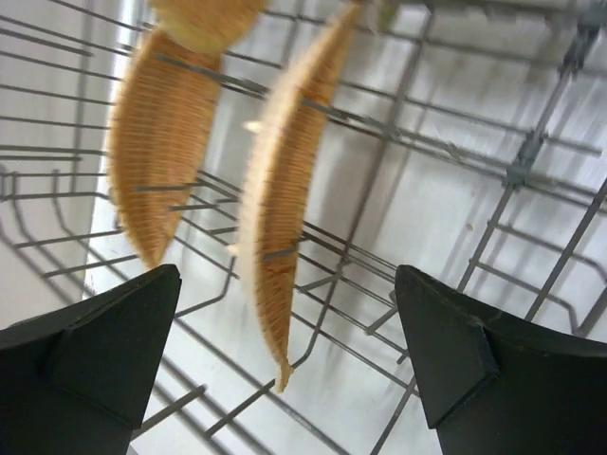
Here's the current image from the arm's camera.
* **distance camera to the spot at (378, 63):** 29.7 centimeters.
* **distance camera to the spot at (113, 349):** 9.6 centimeters.
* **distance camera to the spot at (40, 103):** 38.2 centimeters.
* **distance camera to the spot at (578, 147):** 23.6 centimeters.
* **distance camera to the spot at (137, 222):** 31.2 centimeters.
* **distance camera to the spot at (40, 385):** 6.9 centimeters.
